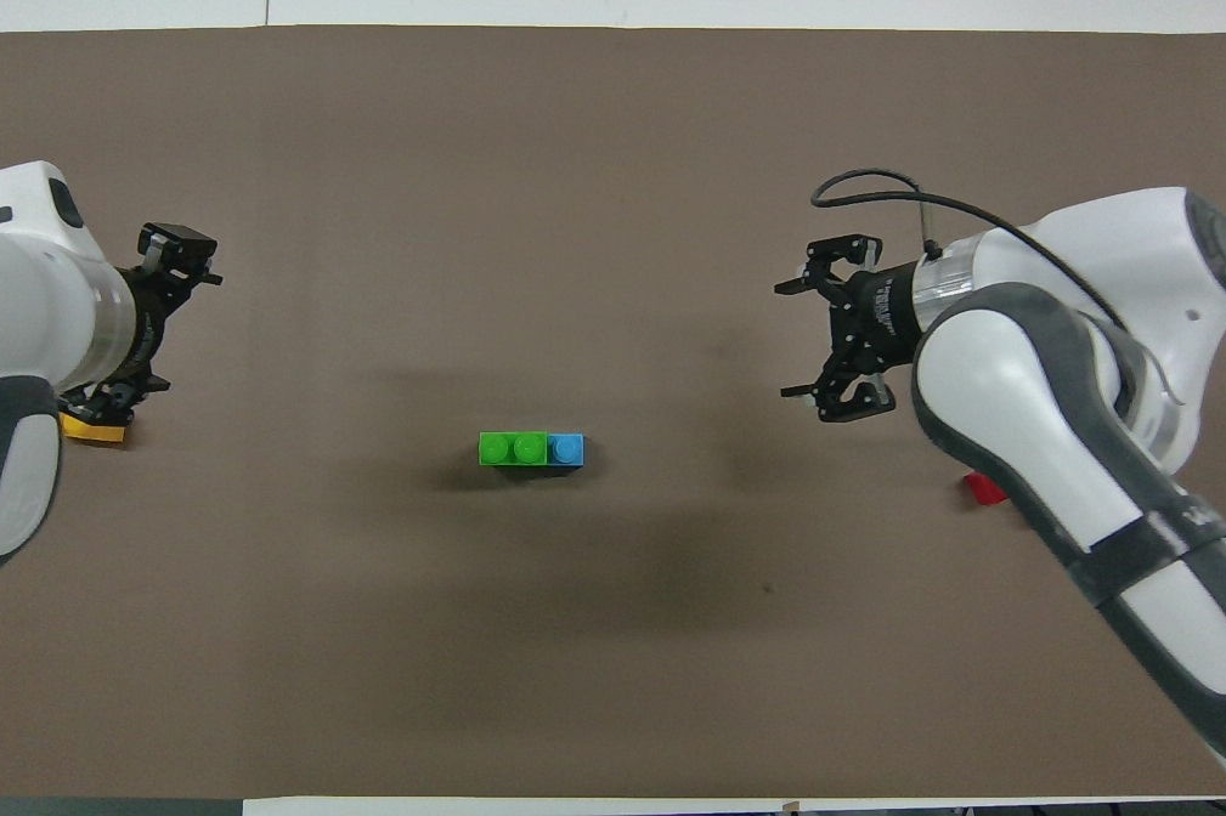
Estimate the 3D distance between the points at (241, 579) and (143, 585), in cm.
9.8
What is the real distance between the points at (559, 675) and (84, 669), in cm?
46.6
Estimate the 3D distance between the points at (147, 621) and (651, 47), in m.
0.783
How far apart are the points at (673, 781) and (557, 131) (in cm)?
67.2
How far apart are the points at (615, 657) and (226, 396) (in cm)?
47.5
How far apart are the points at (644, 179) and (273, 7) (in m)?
0.446
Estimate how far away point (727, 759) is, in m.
0.816
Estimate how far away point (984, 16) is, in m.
0.904
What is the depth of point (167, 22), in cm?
90.8
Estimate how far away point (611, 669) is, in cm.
82.6
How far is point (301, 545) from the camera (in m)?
0.839
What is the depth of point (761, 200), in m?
0.882
